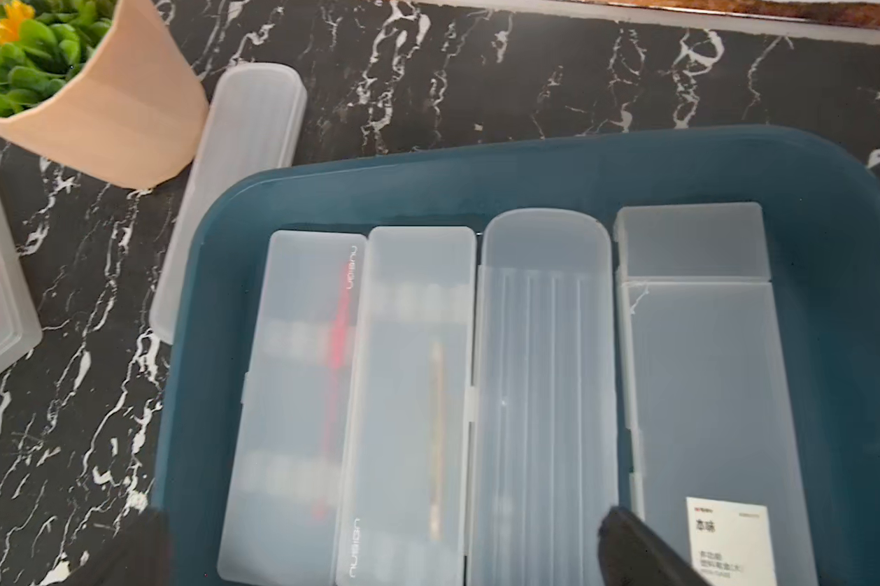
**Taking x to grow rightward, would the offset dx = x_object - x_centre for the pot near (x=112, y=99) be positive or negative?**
Negative.

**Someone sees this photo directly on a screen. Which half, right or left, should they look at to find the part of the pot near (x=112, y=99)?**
Left.

